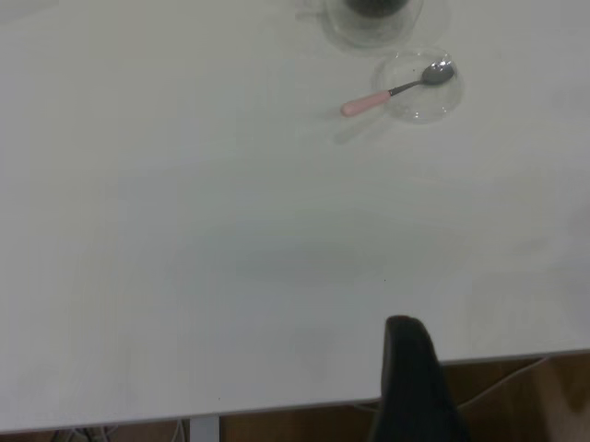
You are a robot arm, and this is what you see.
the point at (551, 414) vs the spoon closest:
the spoon
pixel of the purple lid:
not in view
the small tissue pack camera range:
no small tissue pack in this image
